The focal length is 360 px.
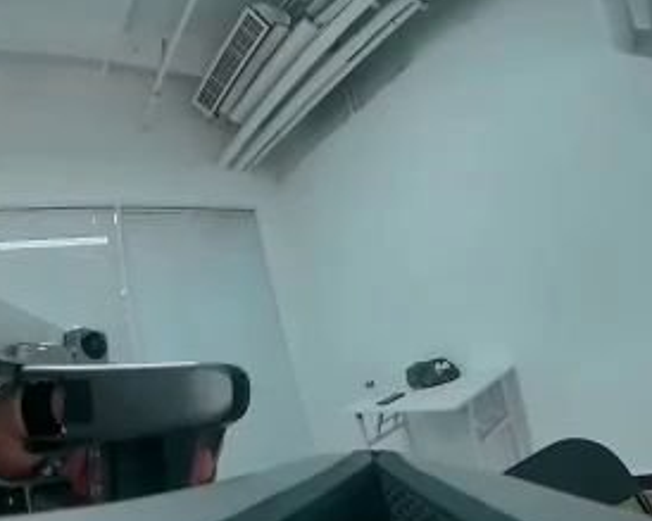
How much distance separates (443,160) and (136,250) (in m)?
2.164

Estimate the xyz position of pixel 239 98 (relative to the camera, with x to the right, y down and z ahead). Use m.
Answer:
(-0.645, -1.168, 2.513)

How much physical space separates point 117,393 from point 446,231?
2.050 m

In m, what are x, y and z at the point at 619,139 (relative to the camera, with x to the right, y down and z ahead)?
(1.296, -0.574, 1.258)

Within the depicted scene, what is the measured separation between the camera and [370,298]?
2538mm

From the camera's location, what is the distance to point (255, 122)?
2.611 metres

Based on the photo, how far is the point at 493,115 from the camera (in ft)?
5.748

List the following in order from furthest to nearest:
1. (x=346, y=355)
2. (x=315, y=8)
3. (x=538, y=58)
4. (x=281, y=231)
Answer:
(x=281, y=231) > (x=346, y=355) > (x=315, y=8) > (x=538, y=58)

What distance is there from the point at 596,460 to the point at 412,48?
2427mm

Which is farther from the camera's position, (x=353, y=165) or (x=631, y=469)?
(x=353, y=165)

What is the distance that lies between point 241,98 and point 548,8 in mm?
2033

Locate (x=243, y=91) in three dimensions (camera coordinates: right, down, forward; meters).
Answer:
(-0.601, -1.198, 2.461)

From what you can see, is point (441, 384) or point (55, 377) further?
point (441, 384)

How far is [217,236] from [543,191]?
236.2 cm

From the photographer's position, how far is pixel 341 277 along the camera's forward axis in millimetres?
2776

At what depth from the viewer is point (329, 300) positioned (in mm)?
2906

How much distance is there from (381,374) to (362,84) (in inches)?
84.07

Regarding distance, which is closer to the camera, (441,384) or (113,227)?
(441,384)

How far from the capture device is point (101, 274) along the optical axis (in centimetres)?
230.8

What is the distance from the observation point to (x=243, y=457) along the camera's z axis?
237.2 centimetres

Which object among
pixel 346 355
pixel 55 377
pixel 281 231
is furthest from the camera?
pixel 281 231

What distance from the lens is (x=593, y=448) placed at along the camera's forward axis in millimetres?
616

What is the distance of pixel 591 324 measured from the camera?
1.389 metres
